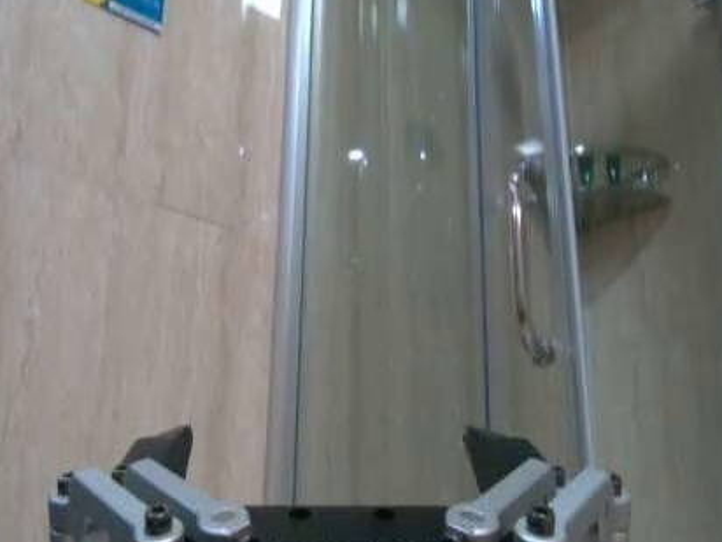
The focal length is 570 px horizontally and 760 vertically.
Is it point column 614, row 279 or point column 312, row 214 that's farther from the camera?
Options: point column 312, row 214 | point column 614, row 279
point column 614, row 279
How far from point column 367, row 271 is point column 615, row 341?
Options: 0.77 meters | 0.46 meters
0.77 meters
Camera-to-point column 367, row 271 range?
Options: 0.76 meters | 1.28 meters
0.76 meters
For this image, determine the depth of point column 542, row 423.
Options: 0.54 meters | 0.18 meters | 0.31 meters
0.54 meters
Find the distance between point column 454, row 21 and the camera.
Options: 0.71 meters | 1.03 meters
0.71 meters
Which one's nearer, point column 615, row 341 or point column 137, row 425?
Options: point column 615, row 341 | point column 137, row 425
point column 137, row 425
